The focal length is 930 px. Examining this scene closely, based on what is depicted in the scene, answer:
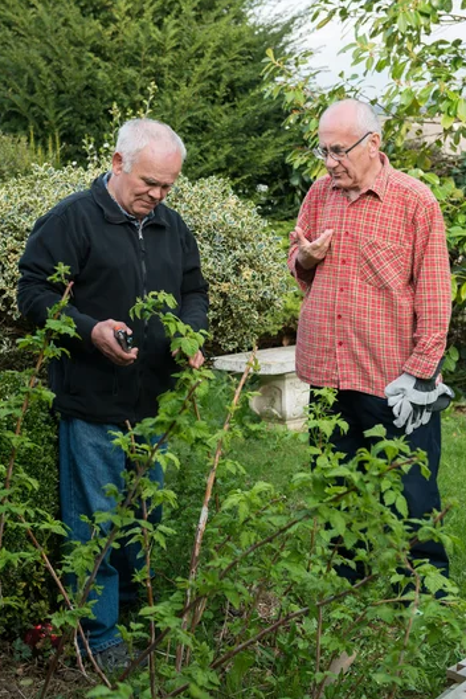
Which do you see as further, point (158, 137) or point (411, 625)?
point (158, 137)

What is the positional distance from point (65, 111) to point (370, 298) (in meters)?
6.21

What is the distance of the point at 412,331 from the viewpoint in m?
3.49

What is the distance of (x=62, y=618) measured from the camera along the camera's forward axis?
7.51 feet

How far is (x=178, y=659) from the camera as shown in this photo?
2613 mm

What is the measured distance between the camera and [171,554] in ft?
12.6

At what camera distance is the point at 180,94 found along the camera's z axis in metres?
8.79

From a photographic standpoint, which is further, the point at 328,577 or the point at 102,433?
the point at 102,433

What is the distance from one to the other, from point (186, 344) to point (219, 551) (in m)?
0.63

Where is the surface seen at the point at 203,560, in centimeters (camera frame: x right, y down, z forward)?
(-11, 81, 359)

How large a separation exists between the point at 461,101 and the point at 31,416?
11.8 feet

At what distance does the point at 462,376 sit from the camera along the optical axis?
8.13m

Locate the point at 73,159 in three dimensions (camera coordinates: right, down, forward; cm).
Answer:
(-158, -188, 924)

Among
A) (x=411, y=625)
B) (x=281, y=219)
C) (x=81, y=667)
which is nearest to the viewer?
(x=411, y=625)

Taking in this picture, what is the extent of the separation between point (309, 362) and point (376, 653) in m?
1.20

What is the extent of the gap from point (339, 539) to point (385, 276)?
3.33 feet

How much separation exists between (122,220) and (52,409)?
0.76m

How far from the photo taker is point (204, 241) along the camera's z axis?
20.8ft

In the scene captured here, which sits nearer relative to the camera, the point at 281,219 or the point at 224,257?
the point at 224,257

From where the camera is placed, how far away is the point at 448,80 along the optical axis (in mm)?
5867

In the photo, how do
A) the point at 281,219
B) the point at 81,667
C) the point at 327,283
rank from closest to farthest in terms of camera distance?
the point at 81,667, the point at 327,283, the point at 281,219

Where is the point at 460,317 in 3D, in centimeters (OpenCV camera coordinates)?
(198, -28, 813)

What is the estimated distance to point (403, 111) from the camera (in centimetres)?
633
